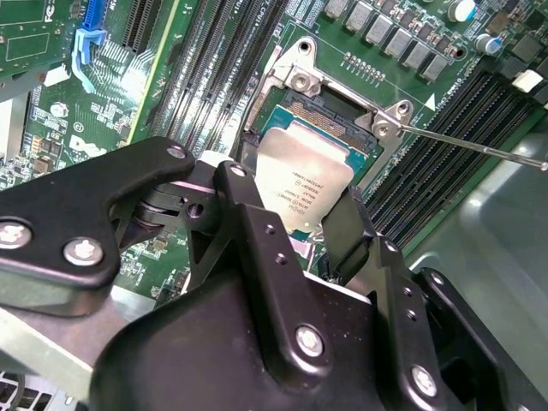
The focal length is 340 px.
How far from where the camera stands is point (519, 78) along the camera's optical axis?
0.14 metres

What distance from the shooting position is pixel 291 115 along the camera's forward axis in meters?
0.15

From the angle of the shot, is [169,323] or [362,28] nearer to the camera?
[169,323]

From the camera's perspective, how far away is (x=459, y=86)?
15.8 centimetres

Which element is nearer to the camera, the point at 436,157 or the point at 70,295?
the point at 70,295

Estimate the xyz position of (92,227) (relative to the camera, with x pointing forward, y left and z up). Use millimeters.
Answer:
(69, 37, -5)

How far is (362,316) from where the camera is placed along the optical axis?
0.294ft

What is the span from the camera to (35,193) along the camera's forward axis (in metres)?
0.07

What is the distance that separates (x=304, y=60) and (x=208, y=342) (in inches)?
5.12

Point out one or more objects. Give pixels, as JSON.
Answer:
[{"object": "cpu", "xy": [301, 183]}]

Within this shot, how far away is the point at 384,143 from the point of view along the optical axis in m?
0.17

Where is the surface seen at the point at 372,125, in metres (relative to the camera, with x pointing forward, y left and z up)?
(0.167, -0.049, 0.038)

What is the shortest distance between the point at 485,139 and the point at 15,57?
7.90 inches

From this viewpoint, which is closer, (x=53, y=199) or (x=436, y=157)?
(x=53, y=199)

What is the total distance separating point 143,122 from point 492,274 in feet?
0.57

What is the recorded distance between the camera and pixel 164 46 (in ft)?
0.41

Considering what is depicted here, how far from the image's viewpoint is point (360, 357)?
0.08 metres

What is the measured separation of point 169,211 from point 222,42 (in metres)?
0.08
